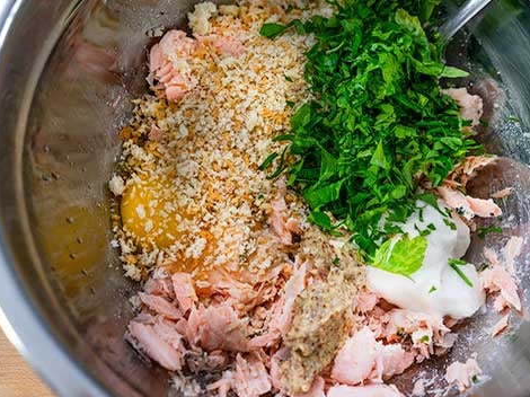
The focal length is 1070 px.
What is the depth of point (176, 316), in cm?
40.2
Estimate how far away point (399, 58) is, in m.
0.41
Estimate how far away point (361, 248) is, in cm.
40.9
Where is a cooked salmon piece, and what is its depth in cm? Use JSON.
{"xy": [283, 308], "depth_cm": 40.2}
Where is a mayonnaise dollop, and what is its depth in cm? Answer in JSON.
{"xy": [433, 270], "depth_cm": 40.7}
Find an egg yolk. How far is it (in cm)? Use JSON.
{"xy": [150, 213], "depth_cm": 41.1}
